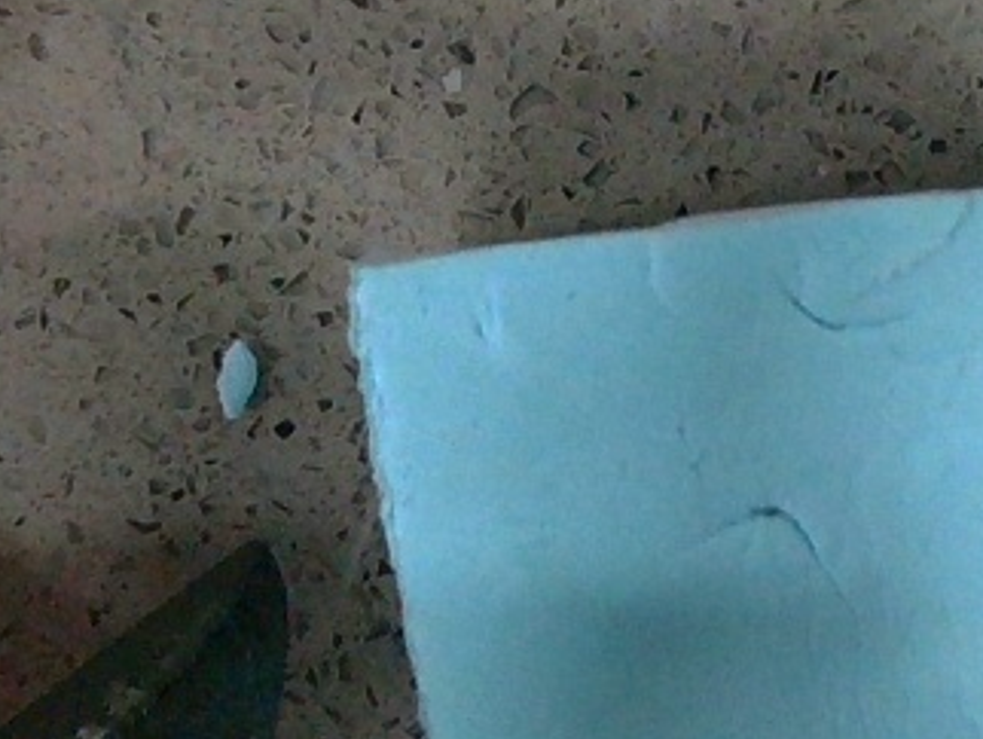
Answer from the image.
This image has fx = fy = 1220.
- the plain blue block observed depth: 7cm
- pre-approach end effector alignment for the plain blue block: right: 0cm, then up: 2cm
